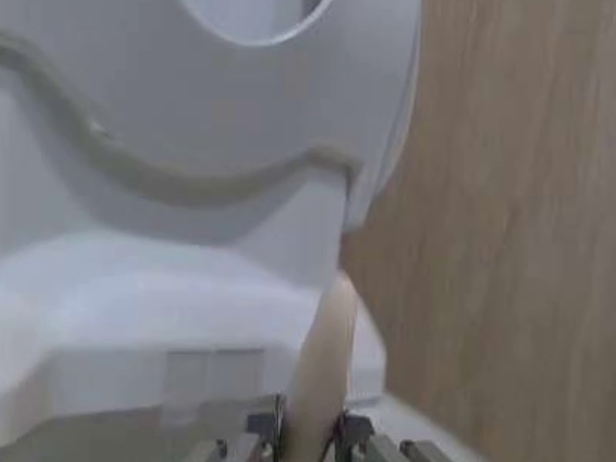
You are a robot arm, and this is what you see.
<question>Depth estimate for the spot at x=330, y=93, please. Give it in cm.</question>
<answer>around 38.1 centimetres</answer>
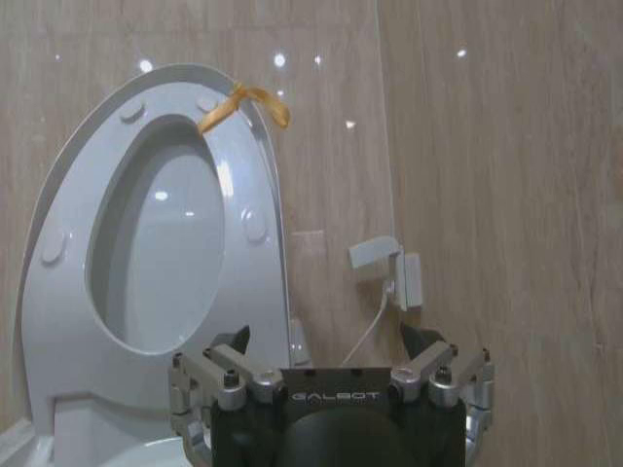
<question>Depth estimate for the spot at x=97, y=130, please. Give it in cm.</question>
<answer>around 54.6 centimetres</answer>
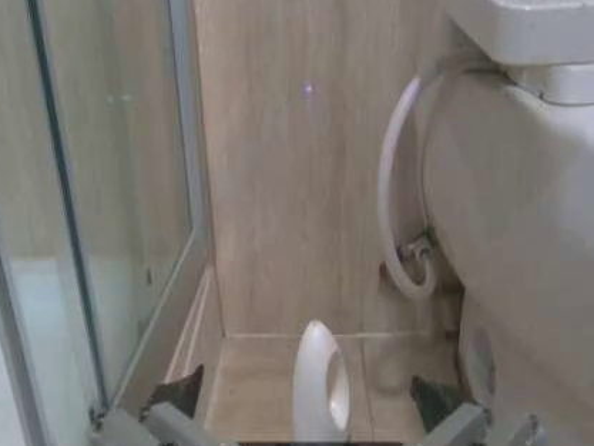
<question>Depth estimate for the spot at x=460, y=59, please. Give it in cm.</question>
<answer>around 49.1 centimetres</answer>
